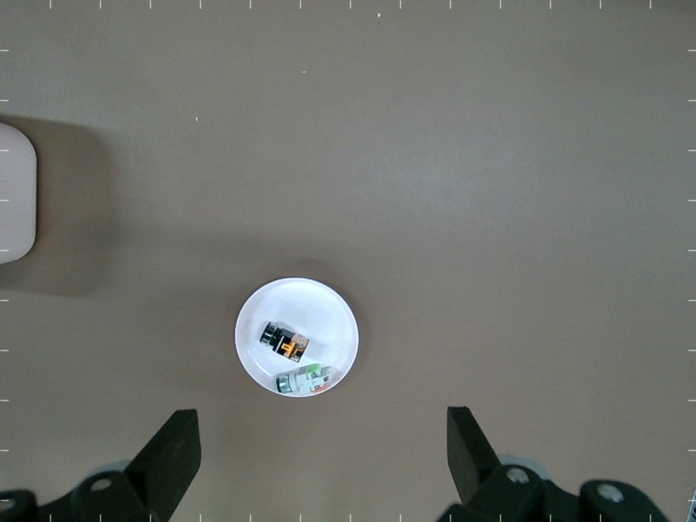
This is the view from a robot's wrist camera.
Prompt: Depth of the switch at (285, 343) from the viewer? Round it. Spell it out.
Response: Sixty-one centimetres

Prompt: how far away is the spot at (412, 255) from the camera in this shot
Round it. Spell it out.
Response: Sixty-two centimetres

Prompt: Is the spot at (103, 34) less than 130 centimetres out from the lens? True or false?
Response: True

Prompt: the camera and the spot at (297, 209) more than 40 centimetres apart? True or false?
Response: True

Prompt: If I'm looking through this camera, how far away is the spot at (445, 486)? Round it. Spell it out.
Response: Sixty-seven centimetres

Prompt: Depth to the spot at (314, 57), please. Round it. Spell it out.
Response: Fifty-eight centimetres

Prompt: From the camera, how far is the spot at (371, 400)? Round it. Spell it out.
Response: Sixty-six centimetres

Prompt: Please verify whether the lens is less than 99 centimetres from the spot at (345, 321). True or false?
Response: True

